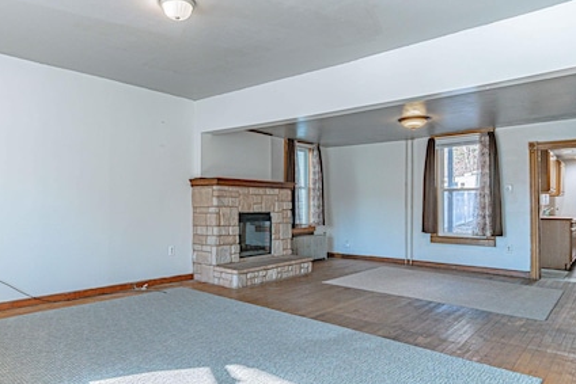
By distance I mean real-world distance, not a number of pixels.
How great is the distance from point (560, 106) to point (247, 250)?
4.52 m

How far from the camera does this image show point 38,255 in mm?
4090

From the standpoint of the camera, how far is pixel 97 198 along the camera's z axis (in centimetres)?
461

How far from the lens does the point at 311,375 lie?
103 inches

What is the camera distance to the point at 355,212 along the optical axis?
8597 mm

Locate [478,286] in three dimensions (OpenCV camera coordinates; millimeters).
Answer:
(2483, 1270, 5787)

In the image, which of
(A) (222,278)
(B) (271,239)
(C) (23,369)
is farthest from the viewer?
(B) (271,239)

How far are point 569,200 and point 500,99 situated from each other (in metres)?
6.95

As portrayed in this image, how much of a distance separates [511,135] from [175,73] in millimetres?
5400

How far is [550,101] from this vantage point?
5413mm

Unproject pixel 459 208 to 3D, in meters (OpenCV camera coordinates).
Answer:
(2.94, 0.30, 7.63)

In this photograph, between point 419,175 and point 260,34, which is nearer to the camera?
point 260,34

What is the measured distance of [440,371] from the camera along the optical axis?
2.79 m

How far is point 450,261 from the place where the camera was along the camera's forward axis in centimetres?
755

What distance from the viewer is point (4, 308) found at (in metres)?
3.79

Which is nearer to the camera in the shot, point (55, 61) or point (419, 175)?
point (55, 61)

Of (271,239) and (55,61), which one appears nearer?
(55,61)

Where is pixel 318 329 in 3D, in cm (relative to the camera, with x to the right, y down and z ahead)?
(25, 119, 358)

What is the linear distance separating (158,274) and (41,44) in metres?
3.04

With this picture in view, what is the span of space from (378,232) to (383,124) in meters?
2.56

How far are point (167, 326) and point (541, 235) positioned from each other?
22.0 feet

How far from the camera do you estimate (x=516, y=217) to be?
699cm

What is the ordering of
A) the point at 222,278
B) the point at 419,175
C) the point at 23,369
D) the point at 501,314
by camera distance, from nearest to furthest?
the point at 23,369 < the point at 501,314 < the point at 222,278 < the point at 419,175
